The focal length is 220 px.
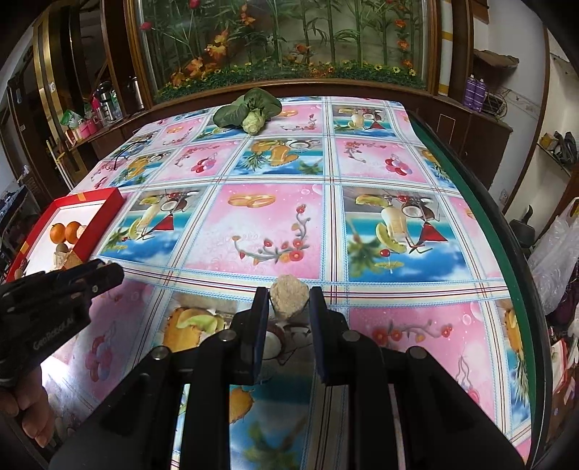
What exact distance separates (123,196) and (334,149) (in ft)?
1.153

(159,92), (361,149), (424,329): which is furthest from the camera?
(159,92)

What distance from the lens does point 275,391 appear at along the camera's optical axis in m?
0.116

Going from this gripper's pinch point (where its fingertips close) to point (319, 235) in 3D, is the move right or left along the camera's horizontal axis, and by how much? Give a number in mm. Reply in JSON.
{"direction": "right", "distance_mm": 29}

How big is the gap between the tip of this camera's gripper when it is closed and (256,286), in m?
0.049

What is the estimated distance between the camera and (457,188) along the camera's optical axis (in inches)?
9.56

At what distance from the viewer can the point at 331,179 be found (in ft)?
0.856

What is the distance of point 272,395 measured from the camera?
114 mm

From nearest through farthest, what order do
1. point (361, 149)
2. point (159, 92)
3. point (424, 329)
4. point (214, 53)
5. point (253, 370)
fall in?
point (253, 370), point (424, 329), point (361, 149), point (214, 53), point (159, 92)

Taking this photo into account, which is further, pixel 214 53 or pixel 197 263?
pixel 214 53

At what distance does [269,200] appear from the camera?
242 mm

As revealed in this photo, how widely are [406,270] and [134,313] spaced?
24.1 cm

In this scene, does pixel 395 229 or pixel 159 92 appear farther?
pixel 159 92

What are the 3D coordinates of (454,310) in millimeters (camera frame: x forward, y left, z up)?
(135, -135, -58)

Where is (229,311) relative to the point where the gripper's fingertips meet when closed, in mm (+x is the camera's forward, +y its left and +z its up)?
(29, 44, -19)

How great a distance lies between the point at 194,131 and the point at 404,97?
1.122 m

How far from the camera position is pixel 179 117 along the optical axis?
51.6cm

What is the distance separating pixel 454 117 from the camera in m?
0.853

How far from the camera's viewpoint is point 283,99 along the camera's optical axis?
463 millimetres

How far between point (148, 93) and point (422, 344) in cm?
173.7

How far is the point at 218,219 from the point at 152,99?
1.531 metres

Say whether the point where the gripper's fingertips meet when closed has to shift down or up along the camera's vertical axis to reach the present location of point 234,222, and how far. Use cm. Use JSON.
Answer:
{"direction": "up", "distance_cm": 5.3}

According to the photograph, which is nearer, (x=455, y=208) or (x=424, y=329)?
(x=424, y=329)

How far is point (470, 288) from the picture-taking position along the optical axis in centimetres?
14.5

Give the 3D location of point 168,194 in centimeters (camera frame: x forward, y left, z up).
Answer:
(27.4, 16.3, 6.1)

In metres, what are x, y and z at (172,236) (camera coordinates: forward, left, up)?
(0.218, 0.123, 0.002)

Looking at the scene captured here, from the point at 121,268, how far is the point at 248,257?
0.369 feet
